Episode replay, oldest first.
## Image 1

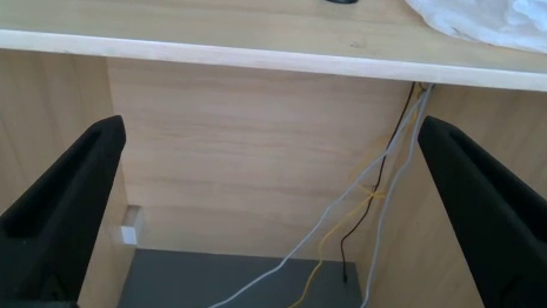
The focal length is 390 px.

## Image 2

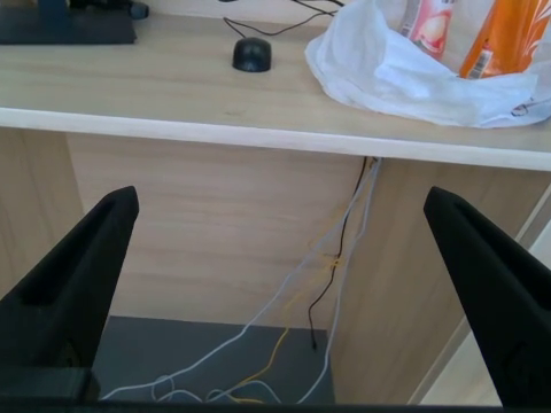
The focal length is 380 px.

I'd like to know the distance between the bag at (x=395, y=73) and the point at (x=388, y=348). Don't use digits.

sixty-three centimetres

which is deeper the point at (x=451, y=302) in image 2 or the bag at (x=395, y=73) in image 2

the point at (x=451, y=302) in image 2

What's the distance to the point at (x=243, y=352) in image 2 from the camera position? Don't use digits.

one hundred twenty-one centimetres

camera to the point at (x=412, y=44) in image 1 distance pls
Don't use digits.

forty-one centimetres

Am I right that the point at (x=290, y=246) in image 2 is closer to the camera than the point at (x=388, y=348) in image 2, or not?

no

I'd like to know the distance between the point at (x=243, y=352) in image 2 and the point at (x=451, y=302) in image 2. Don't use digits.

eighty centimetres

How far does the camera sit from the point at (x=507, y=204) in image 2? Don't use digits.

forty-eight centimetres

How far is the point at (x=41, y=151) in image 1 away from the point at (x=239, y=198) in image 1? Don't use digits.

sixty-two centimetres

